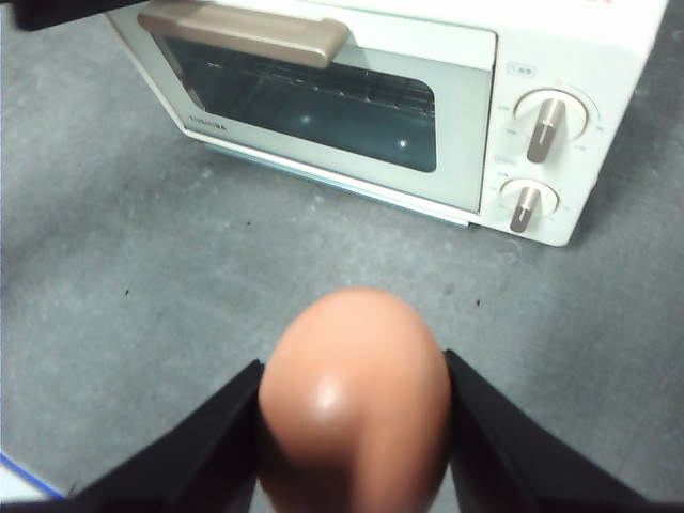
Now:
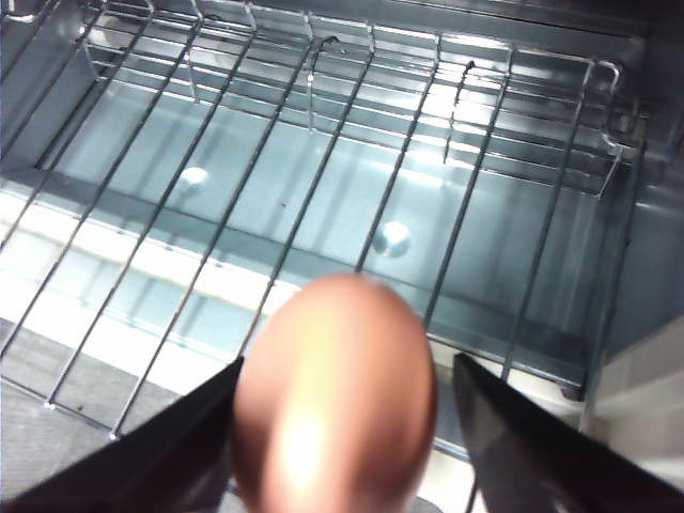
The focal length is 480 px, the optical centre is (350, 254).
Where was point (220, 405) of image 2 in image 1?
on the gripper
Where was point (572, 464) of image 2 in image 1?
on the gripper
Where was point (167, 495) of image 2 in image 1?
on the gripper
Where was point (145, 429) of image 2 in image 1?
on the gripper
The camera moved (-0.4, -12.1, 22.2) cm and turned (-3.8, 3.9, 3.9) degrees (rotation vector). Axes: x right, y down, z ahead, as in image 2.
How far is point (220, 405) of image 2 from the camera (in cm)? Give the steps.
In image 1: it moves with the camera, so can't triangulate
Depth by eye ≈ 9.8 cm
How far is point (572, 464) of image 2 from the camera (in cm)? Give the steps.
In image 1: it moves with the camera, so can't triangulate
Depth by eye ≈ 7.3 cm
